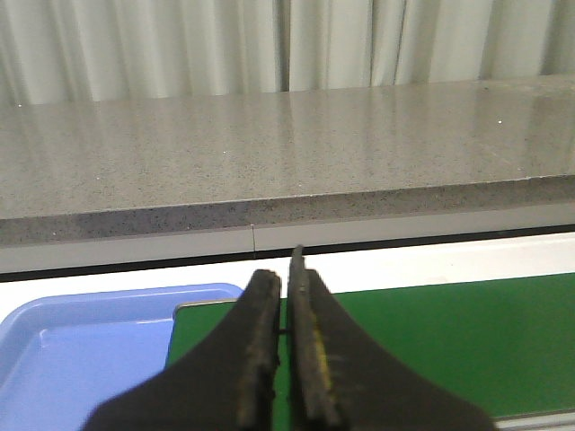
Camera distance of the point at 498,347?
a) 36.3 cm
b) 22.0 cm
Answer:
a
Camera distance of the point at 510,321?
a) 20.2 cm
b) 39.0 cm
c) 75.1 cm
Answer:
b
Camera distance of the point at 243,174?
a) 221.2 cm
b) 405.2 cm
c) 120.8 cm
d) 65.9 cm
Answer:
d
Camera distance of the point at 423,312?
a) 40.5 cm
b) 173.1 cm
c) 83.8 cm
Answer:
a
Camera distance of the point at 223,383?
a) 6.6 cm
b) 3.2 cm
Answer:
a
